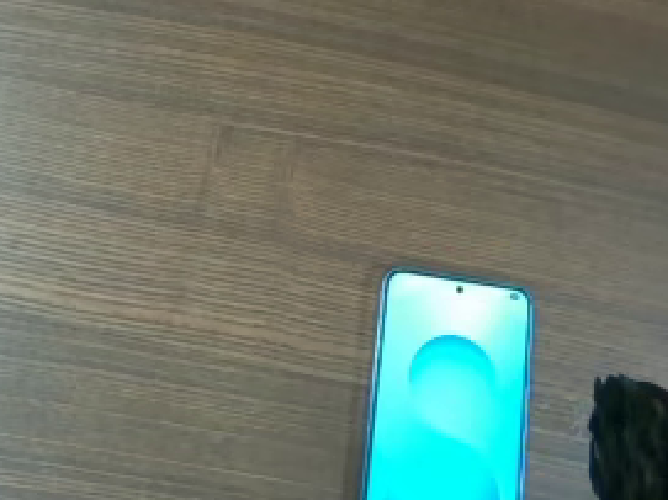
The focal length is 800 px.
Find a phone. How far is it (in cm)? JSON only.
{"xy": [449, 380], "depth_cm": 35.4}
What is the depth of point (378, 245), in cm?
37.2
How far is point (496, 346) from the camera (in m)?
0.359
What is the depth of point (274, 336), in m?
0.356
